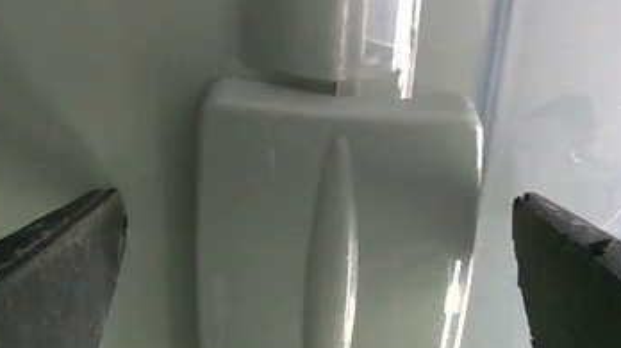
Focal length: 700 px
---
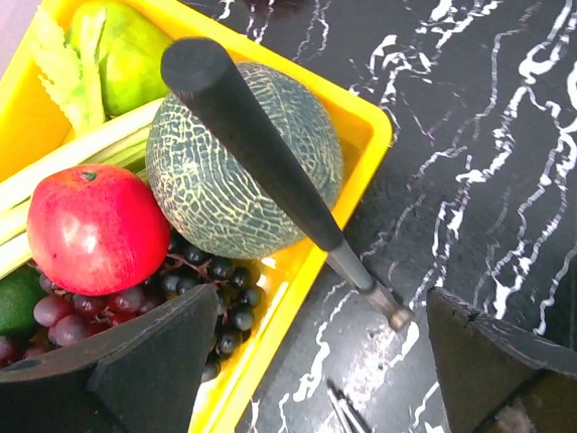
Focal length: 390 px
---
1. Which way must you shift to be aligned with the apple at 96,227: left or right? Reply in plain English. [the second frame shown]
To grasp the apple at 96,227, the jaws have to slide left.
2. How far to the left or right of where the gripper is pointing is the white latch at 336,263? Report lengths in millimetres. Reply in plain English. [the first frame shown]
The left-right offset of the white latch at 336,263 with respect to the end effector is 5 mm to the right.
